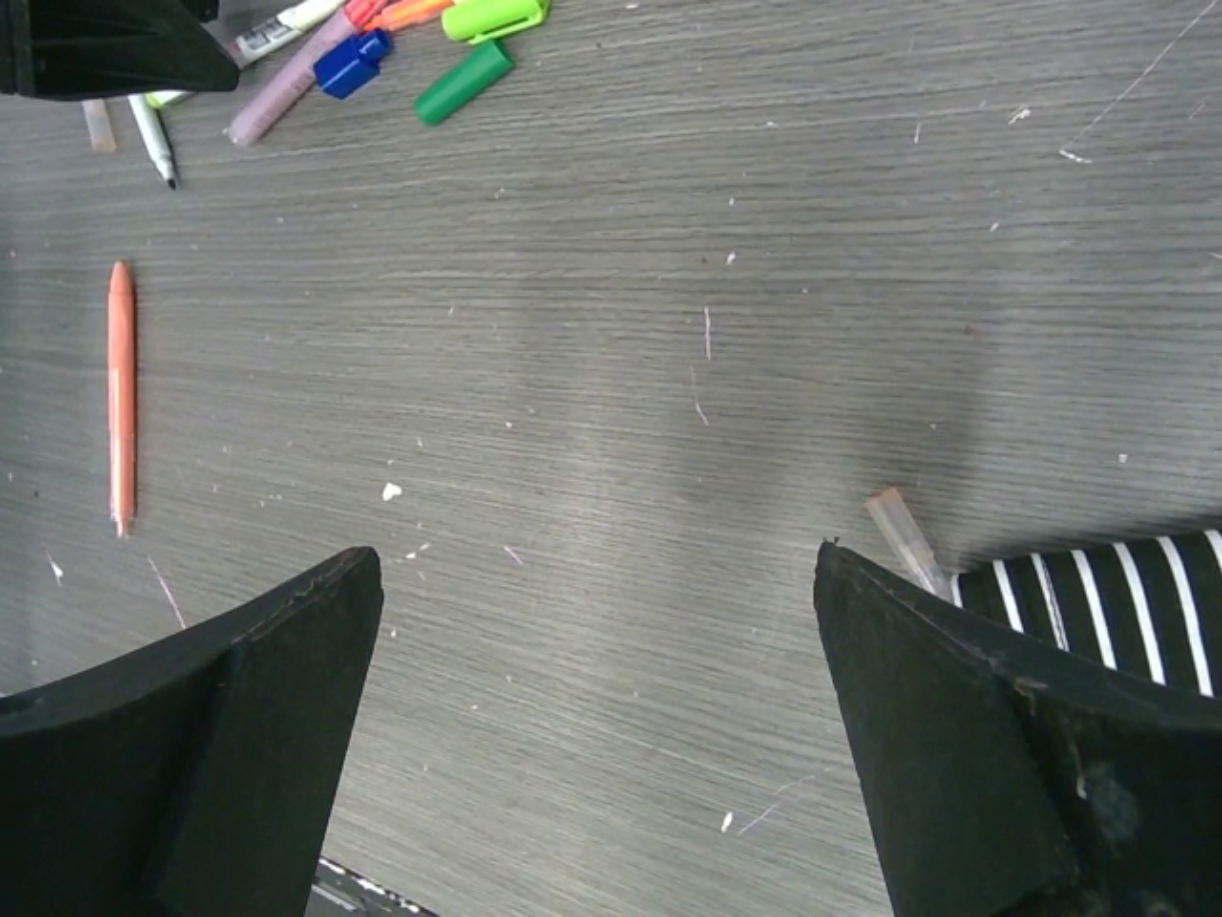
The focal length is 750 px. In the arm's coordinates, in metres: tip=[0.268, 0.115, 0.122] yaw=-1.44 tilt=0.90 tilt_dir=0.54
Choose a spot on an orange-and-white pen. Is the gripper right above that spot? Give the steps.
Orange-and-white pen: pixel (121, 310)
Where the gripper would land: (746, 499)
Offset right in the picture ≈ -0.321 m
Offset up in the picture ≈ 0.083 m
Picture right, in the arm's axes = (cos(yaw), sin(yaw)) = (cos(-1.44), sin(-1.44)) = (0.130, -0.991)
Picture up, in the arm's axes = (-sin(yaw), cos(yaw)) = (0.991, 0.130)
Move = offset right * picture right + offset up * picture up = -0.321 * (0.130, -0.991) + 0.083 * (0.991, 0.130) = (0.041, 0.329) m
Target = tip + move = (0.268, 0.115) + (0.041, 0.329) = (0.309, 0.444) m
Distance to move = sqrt(0.041^2 + 0.329^2) = 0.332 m
Lined up (within 0.02 m)? 0.332 >= 0.02, so no
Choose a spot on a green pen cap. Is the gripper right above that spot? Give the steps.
Green pen cap: pixel (485, 65)
Where the gripper would land: (746, 499)
Offset right in the picture ≈ -0.089 m
Offset up in the picture ≈ 0.151 m
Picture right, in the arm's axes = (cos(yaw), sin(yaw)) = (cos(-1.44), sin(-1.44)) = (0.130, -0.991)
Picture up, in the arm's axes = (-sin(yaw), cos(yaw)) = (0.991, 0.130)
Move = offset right * picture right + offset up * picture up = -0.089 * (0.130, -0.991) + 0.151 * (0.991, 0.130) = (0.138, 0.108) m
Target = tip + move = (0.268, 0.115) + (0.138, 0.108) = (0.406, 0.223) m
Distance to move = sqrt(0.138^2 + 0.108^2) = 0.175 m
Lined up (within 0.02 m)? 0.175 >= 0.02, so no
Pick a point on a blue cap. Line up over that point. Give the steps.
Blue cap: pixel (346, 67)
Where the gripper would land: (746, 499)
Offset right in the picture ≈ -0.153 m
Offset up in the picture ≈ 0.162 m
Picture right, in the arm's axes = (cos(yaw), sin(yaw)) = (cos(-1.44), sin(-1.44)) = (0.130, -0.991)
Picture up, in the arm's axes = (-sin(yaw), cos(yaw)) = (0.991, 0.130)
Move = offset right * picture right + offset up * picture up = -0.153 * (0.130, -0.991) + 0.162 * (0.991, 0.130) = (0.141, 0.173) m
Target = tip + move = (0.268, 0.115) + (0.141, 0.173) = (0.409, 0.288) m
Distance to move = sqrt(0.141^2 + 0.173^2) = 0.223 m
Lined up before the move (within 0.02 m)? 0.223 >= 0.02, so no
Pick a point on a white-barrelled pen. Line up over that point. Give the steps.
White-barrelled pen: pixel (146, 119)
Where the gripper would land: (746, 499)
Offset right in the picture ≈ -0.287 m
Offset up in the picture ≈ 0.169 m
Picture right, in the arm's axes = (cos(yaw), sin(yaw)) = (cos(-1.44), sin(-1.44)) = (0.130, -0.991)
Picture up, in the arm's axes = (-sin(yaw), cos(yaw)) = (0.991, 0.130)
Move = offset right * picture right + offset up * picture up = -0.287 * (0.130, -0.991) + 0.169 * (0.991, 0.130) = (0.130, 0.306) m
Target = tip + move = (0.268, 0.115) + (0.130, 0.306) = (0.398, 0.421) m
Distance to move = sqrt(0.130^2 + 0.306^2) = 0.332 m
Lined up before the move (within 0.02 m)? 0.332 >= 0.02, so no
